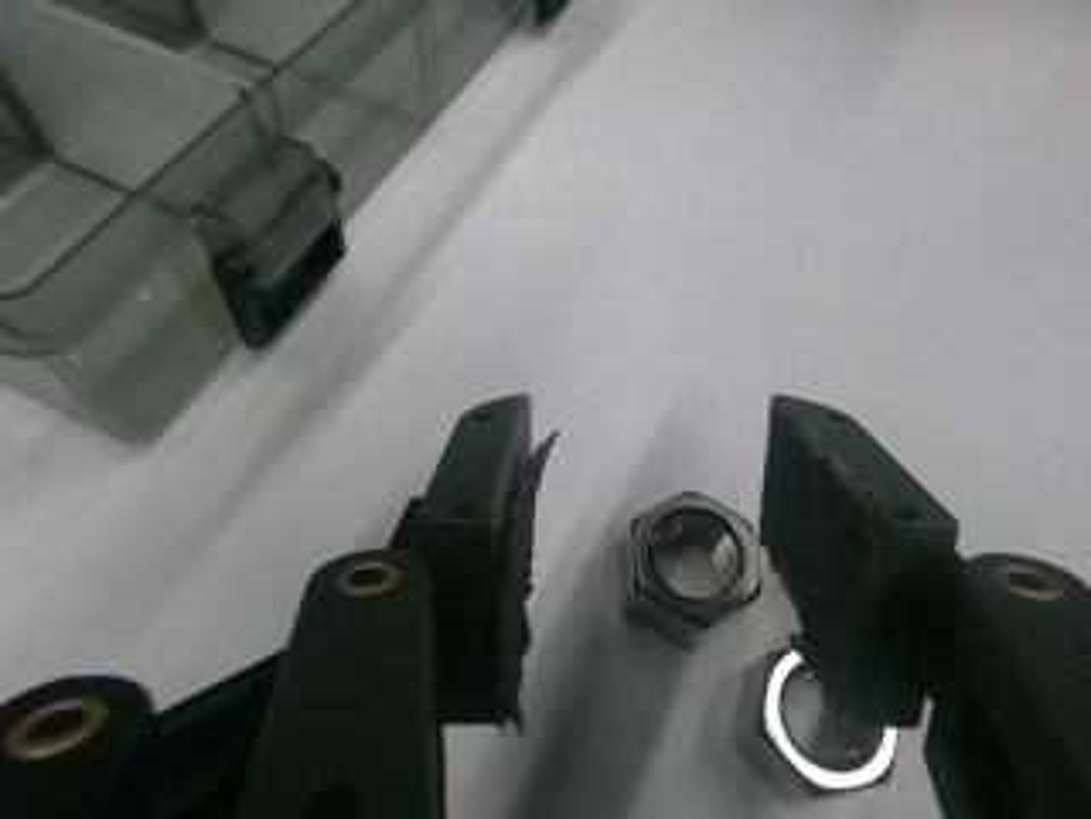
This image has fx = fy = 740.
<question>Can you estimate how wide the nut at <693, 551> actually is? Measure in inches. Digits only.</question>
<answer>0.8</answer>
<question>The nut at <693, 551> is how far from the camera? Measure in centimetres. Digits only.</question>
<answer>12.5</answer>
